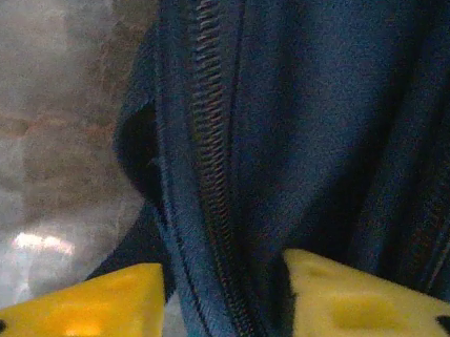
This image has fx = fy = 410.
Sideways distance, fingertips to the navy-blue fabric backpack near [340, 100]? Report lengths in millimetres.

Right: 31 mm

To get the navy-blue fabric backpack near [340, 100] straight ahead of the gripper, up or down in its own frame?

Up

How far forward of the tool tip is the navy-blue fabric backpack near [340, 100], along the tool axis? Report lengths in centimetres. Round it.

3 cm

